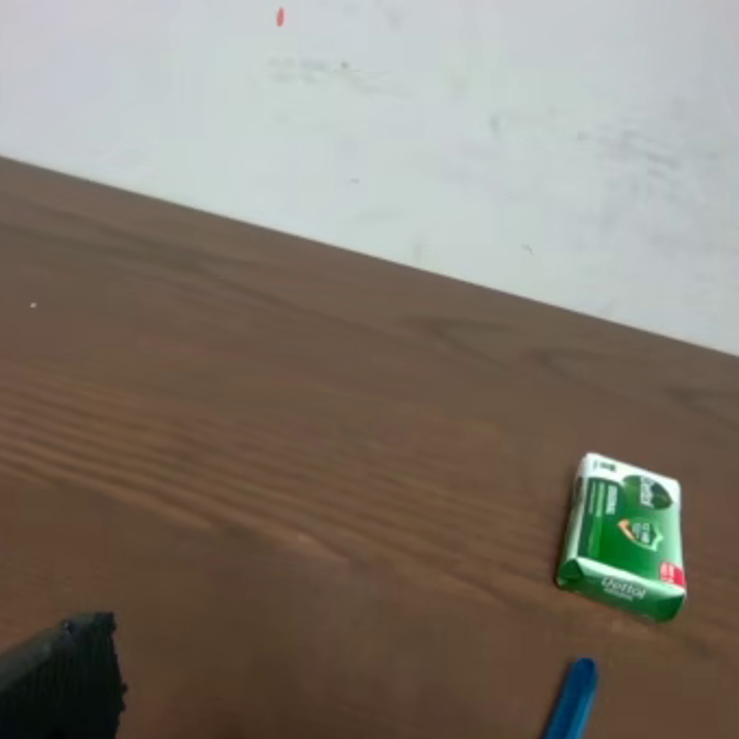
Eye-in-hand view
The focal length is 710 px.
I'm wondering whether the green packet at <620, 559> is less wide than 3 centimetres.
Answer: No.
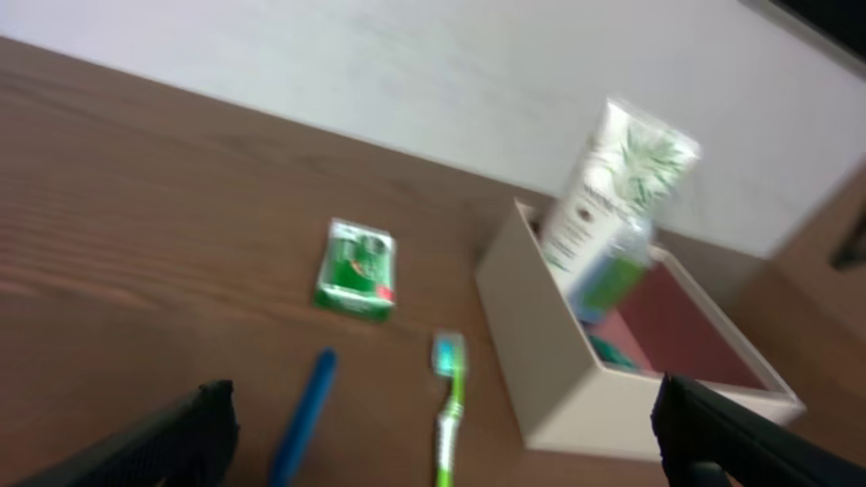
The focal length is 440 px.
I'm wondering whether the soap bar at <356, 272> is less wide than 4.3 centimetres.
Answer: No.
